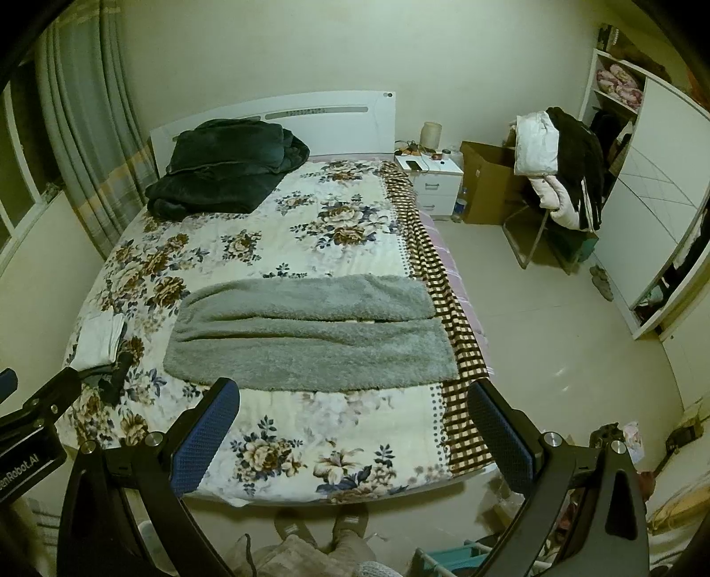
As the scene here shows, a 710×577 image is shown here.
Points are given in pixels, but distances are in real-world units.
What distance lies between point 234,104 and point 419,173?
4.482ft

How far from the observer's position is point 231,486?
57.0 centimetres

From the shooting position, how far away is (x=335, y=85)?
1.395 m

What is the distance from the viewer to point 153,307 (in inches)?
34.41

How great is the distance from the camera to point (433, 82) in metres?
1.399

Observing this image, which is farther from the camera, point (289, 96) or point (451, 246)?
point (451, 246)

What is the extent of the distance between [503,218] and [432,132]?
3.021ft

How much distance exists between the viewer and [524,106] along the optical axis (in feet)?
4.844

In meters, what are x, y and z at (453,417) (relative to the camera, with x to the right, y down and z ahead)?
(0.280, 0.324, 0.677)

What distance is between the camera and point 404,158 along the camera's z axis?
1.729 meters

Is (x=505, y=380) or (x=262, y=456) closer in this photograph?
(x=262, y=456)

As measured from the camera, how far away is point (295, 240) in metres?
1.108

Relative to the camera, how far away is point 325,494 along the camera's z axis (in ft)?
1.915

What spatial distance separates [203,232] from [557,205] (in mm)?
2011

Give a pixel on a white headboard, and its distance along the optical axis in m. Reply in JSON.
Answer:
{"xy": [337, 116], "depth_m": 1.529}

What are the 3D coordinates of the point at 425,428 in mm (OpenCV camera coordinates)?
(197, 348, 672)

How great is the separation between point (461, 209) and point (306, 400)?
1.861 metres

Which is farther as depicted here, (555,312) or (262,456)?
(555,312)
